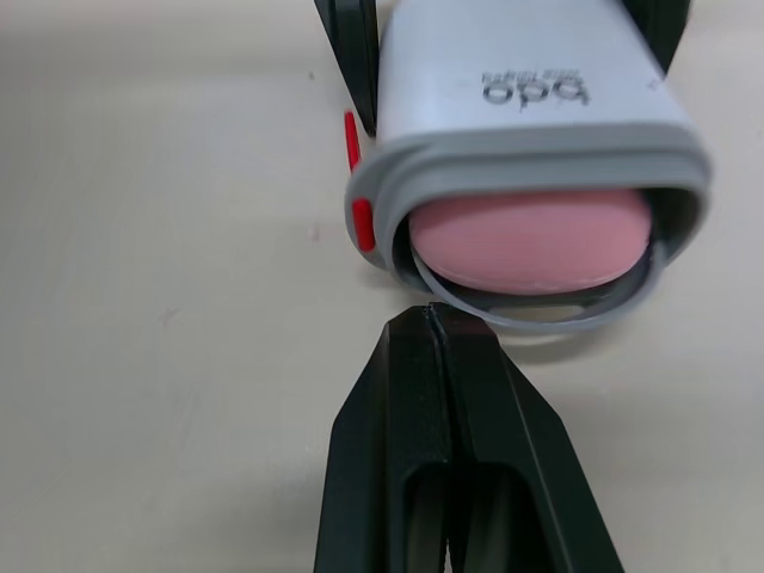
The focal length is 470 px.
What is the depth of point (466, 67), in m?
0.099
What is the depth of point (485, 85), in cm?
9.4
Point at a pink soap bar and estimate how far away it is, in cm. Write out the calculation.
Location: (555, 241)
Opposite edges: (415, 249), (648, 237)
Span in the image = √((648 − 415)² + (249 − 237)²) = 233 px
Actual span ≈ 4.6 cm
Depth = focal length × actual span / span in the image = 470 × 4.6 / 233 = 9.3 cm
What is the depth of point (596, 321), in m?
0.095
